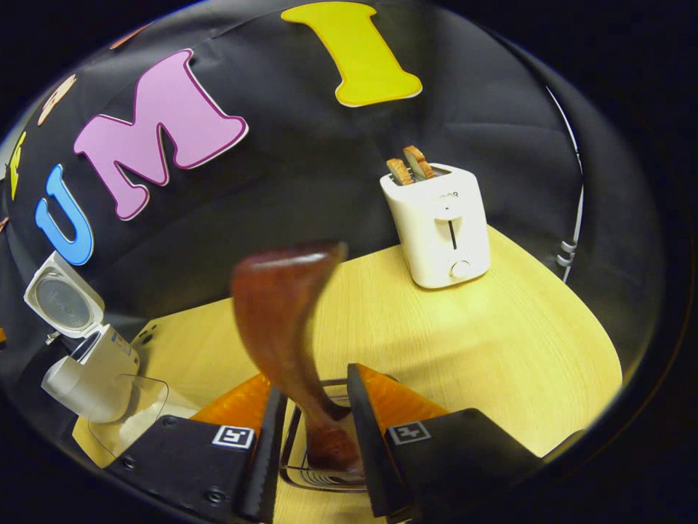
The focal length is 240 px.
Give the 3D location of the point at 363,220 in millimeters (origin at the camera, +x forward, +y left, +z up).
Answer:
(471, -32, 97)

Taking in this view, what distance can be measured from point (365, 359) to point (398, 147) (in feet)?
1.314

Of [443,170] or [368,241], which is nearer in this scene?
[443,170]

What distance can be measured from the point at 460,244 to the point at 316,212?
0.906 ft

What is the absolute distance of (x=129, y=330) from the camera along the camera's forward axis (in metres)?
0.522

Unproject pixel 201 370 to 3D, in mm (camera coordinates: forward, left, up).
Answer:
(321, 262, -230)

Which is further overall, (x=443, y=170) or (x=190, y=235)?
(x=190, y=235)

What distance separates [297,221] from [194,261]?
27.1 cm

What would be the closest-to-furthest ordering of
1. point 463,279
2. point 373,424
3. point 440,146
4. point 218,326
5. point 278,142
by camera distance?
point 373,424 < point 463,279 < point 278,142 < point 440,146 < point 218,326

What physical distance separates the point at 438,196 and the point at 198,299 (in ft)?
2.080

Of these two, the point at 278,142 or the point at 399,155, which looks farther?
the point at 399,155

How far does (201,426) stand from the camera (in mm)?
51

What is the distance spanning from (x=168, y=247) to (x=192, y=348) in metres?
0.268

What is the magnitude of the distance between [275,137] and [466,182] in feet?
0.988

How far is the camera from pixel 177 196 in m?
0.344

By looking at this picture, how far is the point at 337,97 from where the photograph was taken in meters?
0.295

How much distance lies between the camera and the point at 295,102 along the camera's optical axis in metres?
0.290

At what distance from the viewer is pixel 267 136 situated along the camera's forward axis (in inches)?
12.66

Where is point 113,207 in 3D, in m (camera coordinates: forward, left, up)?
(0.293, 0.492, 0.144)

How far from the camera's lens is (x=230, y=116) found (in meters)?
0.274

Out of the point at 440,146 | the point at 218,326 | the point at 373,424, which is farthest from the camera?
the point at 218,326

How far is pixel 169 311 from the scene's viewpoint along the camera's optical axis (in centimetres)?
56.7

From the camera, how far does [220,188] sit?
1.194ft
